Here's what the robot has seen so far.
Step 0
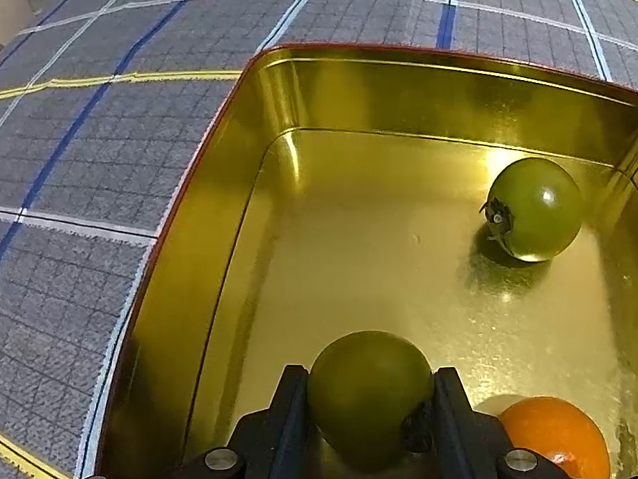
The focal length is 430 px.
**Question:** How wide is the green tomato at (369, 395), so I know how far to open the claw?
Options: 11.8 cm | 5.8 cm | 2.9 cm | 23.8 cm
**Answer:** 2.9 cm

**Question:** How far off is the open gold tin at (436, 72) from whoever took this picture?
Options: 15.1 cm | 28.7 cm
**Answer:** 15.1 cm

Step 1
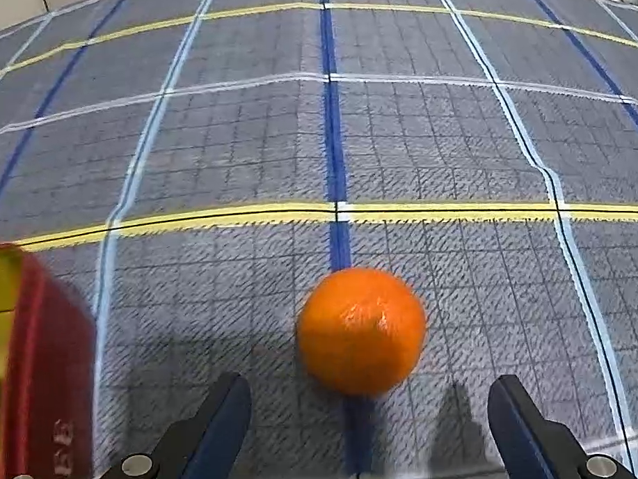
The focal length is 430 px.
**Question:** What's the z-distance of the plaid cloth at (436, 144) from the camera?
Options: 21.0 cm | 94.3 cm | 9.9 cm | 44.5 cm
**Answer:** 21.0 cm

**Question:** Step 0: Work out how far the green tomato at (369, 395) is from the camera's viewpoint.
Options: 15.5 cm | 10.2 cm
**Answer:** 10.2 cm

